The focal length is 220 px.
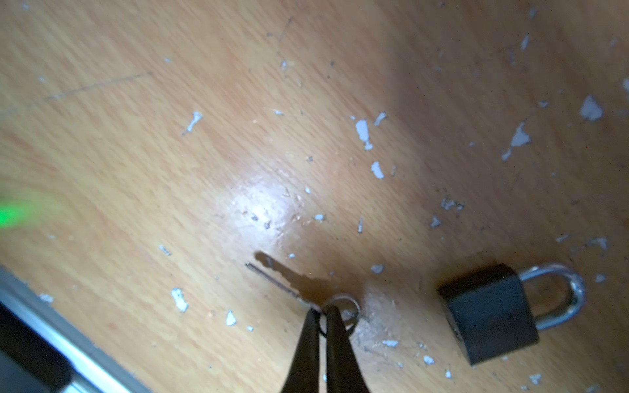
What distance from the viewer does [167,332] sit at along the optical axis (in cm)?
10.8

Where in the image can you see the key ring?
[351,306]

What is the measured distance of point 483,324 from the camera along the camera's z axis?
0.279 ft

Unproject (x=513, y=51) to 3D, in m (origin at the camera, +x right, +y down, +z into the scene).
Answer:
(0.069, -0.048, 0.079)

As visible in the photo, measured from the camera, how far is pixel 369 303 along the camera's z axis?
0.325 ft

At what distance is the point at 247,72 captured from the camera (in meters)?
0.09

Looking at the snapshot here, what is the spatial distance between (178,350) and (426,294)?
0.12m

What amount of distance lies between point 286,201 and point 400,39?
72 millimetres

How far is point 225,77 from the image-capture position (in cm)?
8.5

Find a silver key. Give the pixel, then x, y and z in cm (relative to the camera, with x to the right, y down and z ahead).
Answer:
(274,281), at (-2.1, 3.7, 10.0)

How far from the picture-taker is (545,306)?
96mm

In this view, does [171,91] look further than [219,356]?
No

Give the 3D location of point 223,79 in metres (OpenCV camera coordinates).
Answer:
(-0.038, -0.042, 0.086)

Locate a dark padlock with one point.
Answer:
(490, 313)

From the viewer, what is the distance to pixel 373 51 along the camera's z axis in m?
0.08

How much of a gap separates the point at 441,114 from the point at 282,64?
0.06 m

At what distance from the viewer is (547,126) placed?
0.08 metres

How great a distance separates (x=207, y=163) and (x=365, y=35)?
0.08 metres

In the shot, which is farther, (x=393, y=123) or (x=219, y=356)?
(x=219, y=356)
